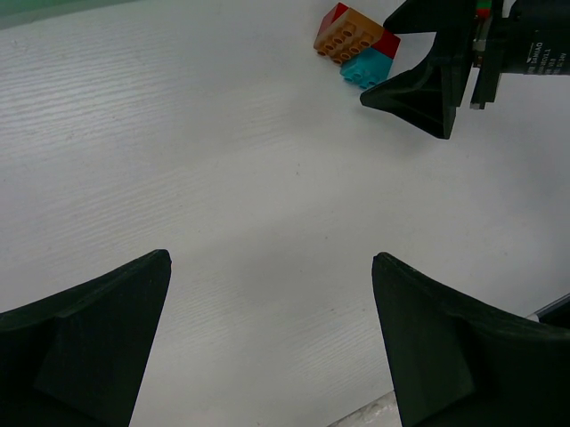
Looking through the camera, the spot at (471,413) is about 7.3 cm away.
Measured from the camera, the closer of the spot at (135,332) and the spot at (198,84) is the spot at (135,332).
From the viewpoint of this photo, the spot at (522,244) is 41.2 cm away.
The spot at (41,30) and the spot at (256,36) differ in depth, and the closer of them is the spot at (41,30).
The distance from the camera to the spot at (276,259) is 32.0 cm.
